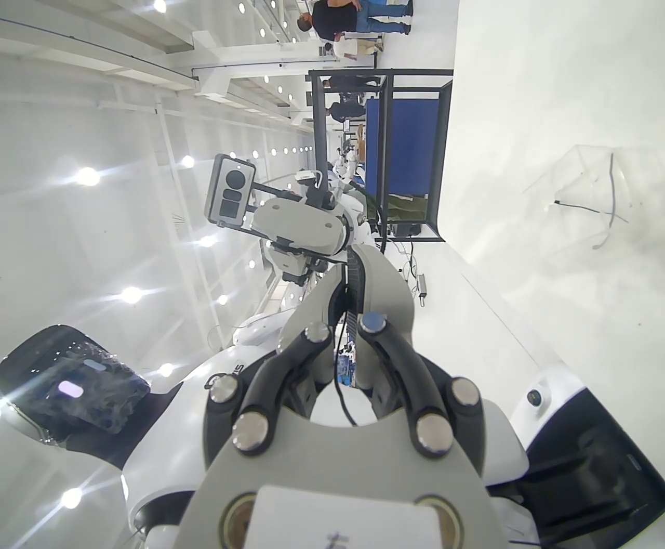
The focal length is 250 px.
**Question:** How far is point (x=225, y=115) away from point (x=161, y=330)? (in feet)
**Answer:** 14.9 feet.

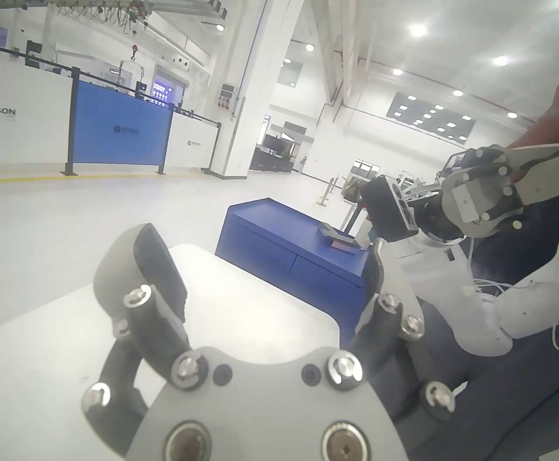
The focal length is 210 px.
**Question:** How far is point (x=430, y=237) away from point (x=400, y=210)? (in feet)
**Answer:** 0.3 feet.

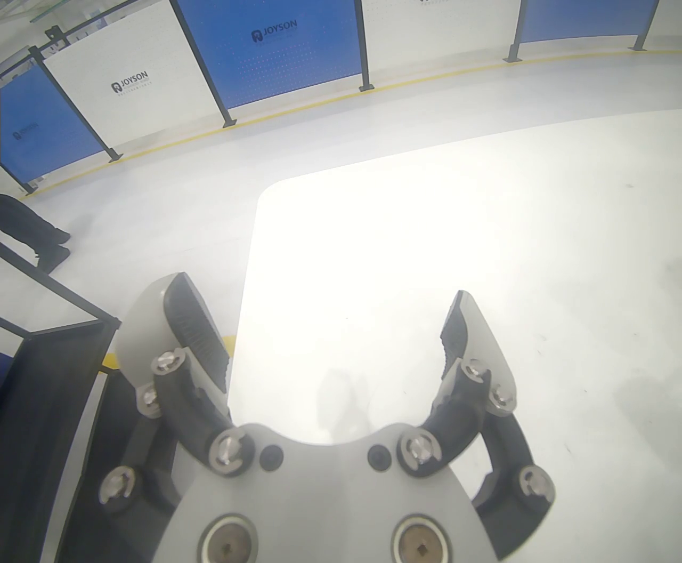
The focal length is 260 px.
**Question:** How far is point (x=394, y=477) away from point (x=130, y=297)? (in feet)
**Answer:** 6.0 feet.

